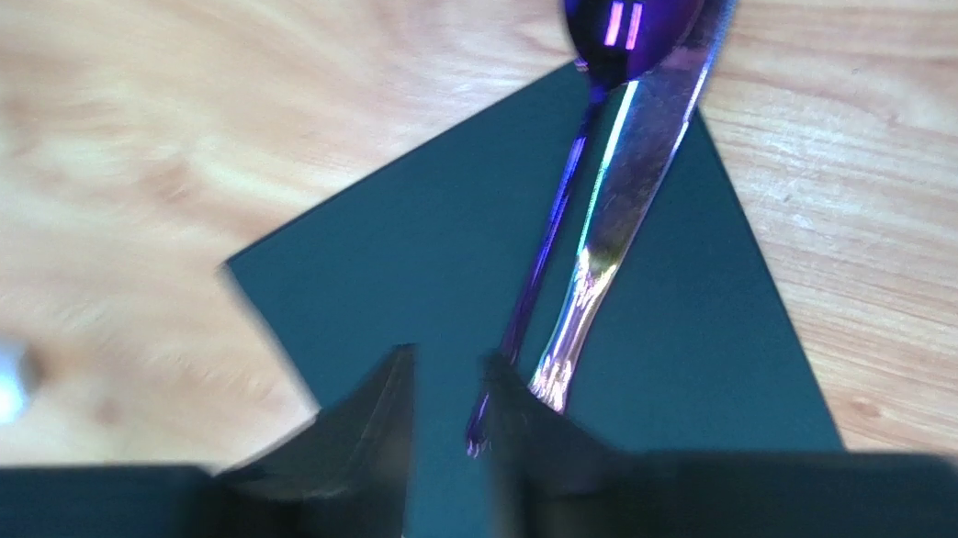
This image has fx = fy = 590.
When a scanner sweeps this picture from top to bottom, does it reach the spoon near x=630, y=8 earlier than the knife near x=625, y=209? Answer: yes
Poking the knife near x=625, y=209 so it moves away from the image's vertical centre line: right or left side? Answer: left
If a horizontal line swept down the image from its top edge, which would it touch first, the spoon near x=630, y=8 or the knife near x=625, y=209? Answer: the spoon
